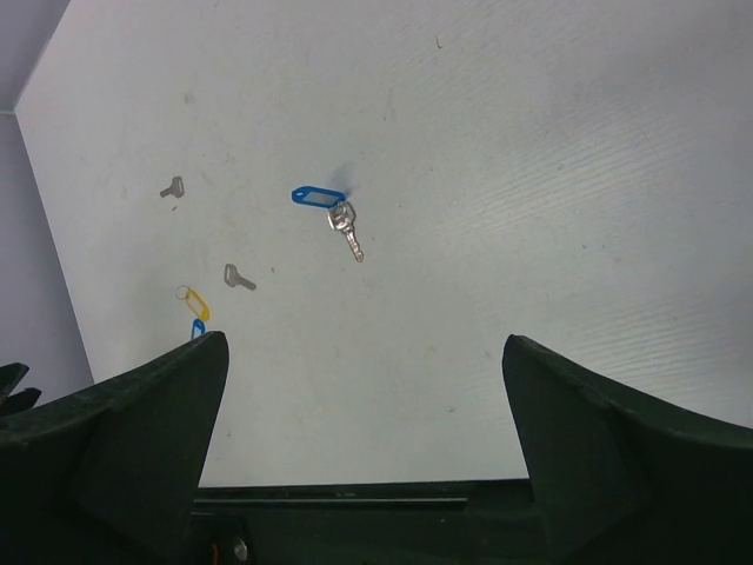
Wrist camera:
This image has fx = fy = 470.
To line up with the blue tag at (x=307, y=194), should the gripper sidestep left or right?
Options: right | left
=> left
Looking at this wrist camera image, in which direction, left or right, would the thin silvery key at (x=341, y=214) have to be shifted to sit in line with the gripper?
Options: right | left
=> right
